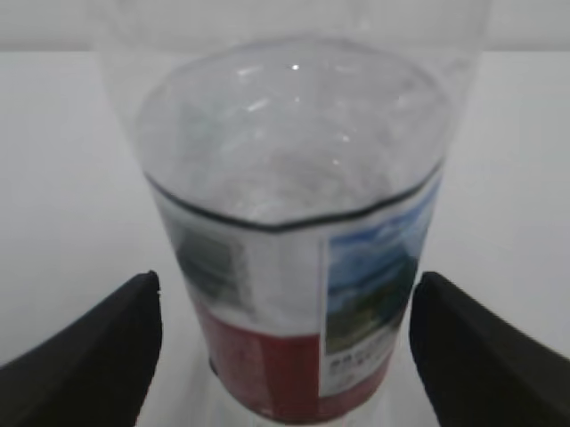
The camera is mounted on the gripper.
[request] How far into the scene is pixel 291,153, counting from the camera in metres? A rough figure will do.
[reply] Roughly 0.27m from the viewpoint.
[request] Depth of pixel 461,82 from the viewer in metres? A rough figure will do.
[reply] I'd say 0.33m.
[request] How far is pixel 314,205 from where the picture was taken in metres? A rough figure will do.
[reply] It's about 0.24m away.
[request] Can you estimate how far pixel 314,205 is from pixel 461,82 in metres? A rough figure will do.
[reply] Around 0.17m.
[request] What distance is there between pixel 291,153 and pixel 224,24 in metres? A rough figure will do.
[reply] The distance is about 0.16m.
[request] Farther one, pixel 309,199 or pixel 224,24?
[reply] Pixel 224,24 is further.
